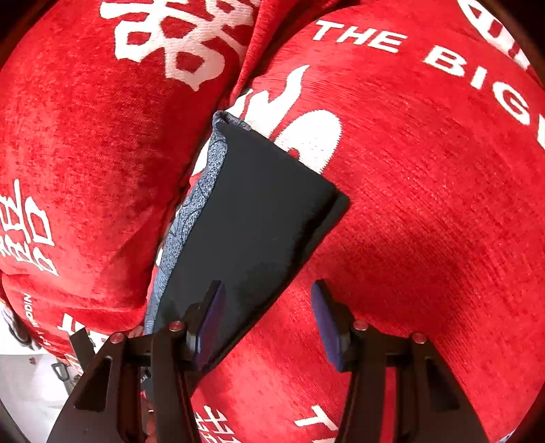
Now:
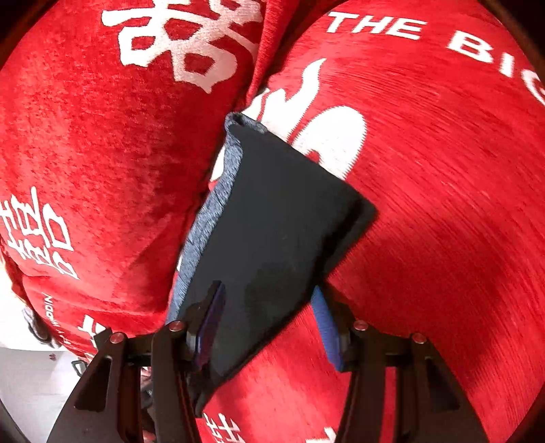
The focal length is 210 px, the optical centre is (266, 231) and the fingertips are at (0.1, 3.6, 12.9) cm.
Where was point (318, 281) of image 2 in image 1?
[297, 267]
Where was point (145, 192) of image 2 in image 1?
[129, 185]
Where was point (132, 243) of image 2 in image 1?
[114, 237]
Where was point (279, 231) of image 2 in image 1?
[260, 222]
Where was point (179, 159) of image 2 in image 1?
[163, 153]
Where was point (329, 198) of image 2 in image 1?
[310, 190]
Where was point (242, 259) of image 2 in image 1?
[224, 248]
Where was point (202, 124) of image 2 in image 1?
[187, 121]
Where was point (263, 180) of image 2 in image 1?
[246, 175]
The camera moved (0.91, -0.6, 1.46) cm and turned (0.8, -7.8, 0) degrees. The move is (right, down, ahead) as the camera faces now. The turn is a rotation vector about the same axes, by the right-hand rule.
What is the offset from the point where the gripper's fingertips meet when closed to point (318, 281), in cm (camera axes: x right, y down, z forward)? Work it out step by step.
Match in image 1: (297, 267)
Lens distortion: too large to triangulate
Depth by eye ≈ 12.7 cm
Right of the camera ≈ 3.3 cm
Down from the camera ≈ 3.1 cm
Offset = (right, down, depth) − fingertips = (3.3, 3.1, 12.7) − (0.1, 3.6, 12.9) = (3.2, -0.5, -0.2) cm
Between the fingers? maybe
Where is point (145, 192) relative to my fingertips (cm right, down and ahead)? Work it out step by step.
Match in image 1: (129, 185)
Lens distortion: too large to triangulate
Depth by eye ≈ 23.0 cm
Right of the camera ≈ -15.3 cm
Down from the camera ≈ -5.0 cm
Offset = (right, down, depth) − fingertips = (-15.3, -5.0, 23.0) − (0.1, 3.6, 12.9) = (-15.4, -8.6, 10.1) cm
Between the fingers? no
